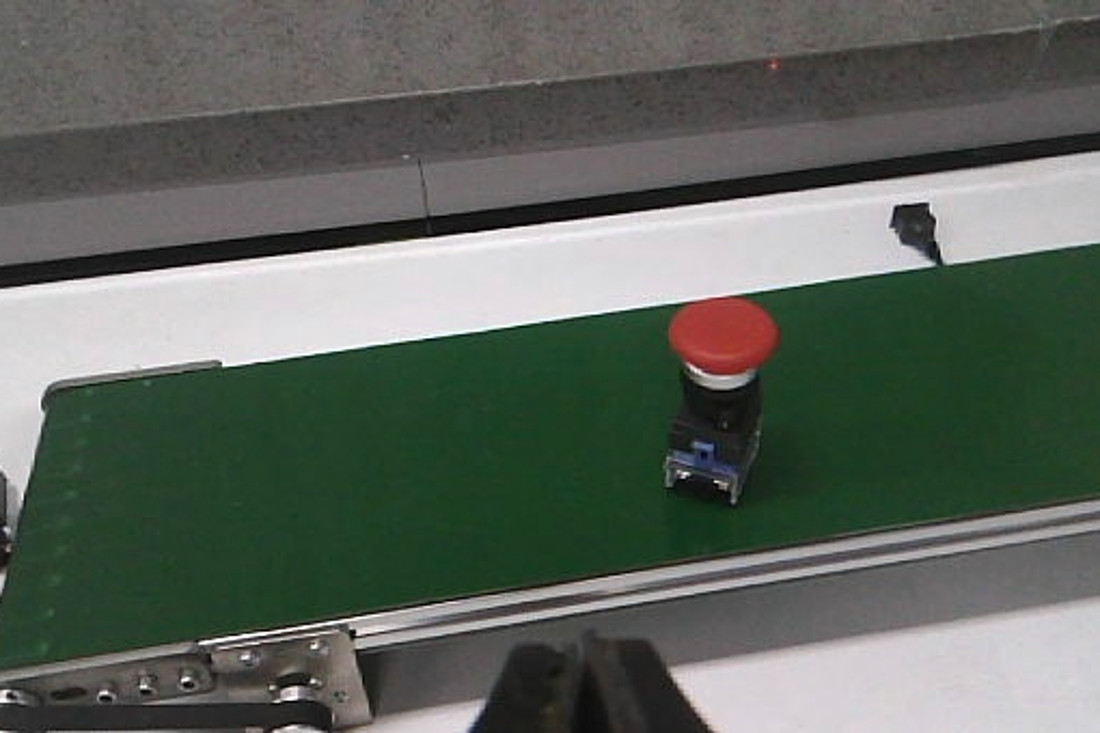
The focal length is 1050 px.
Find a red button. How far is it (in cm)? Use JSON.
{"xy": [725, 335], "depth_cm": 36.2}
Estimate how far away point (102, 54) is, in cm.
62.6
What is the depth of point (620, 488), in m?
0.421
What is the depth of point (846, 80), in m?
0.615
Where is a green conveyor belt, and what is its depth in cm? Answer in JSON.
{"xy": [397, 475], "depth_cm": 43.0}
